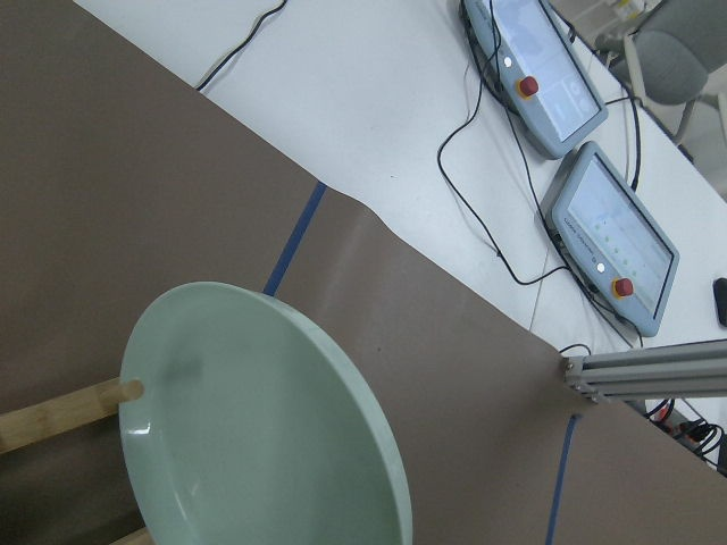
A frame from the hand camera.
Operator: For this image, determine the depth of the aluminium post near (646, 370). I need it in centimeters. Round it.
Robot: 54 centimeters
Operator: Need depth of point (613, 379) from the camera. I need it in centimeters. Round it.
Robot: 58 centimeters
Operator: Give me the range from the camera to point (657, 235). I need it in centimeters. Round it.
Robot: 97 centimeters
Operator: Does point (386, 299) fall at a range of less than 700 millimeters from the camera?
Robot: yes
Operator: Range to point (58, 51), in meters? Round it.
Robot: 0.40 meters
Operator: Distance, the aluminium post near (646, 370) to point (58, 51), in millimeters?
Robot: 607 millimeters
